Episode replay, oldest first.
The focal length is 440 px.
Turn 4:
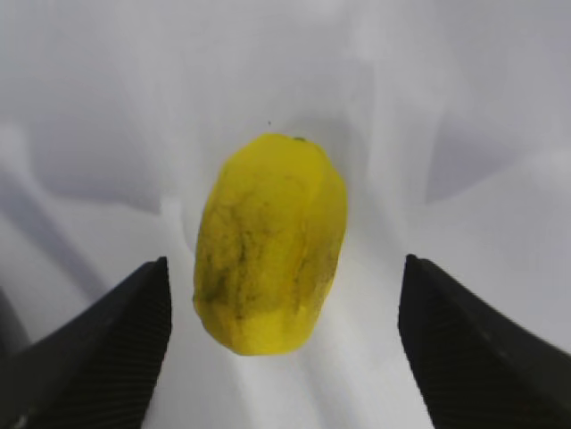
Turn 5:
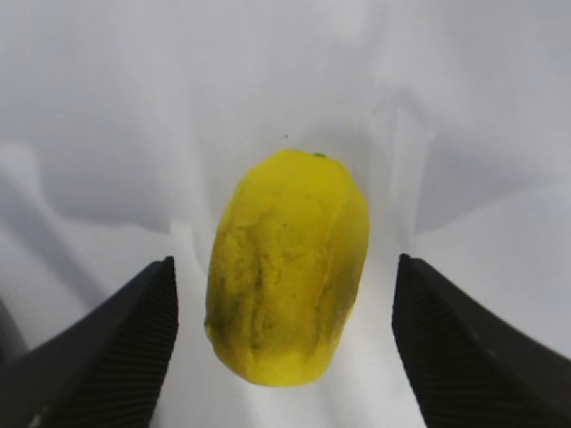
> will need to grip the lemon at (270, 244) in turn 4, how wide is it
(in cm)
4.2 cm, roughly.
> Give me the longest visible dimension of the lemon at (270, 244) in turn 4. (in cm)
It's about 6.4 cm long.
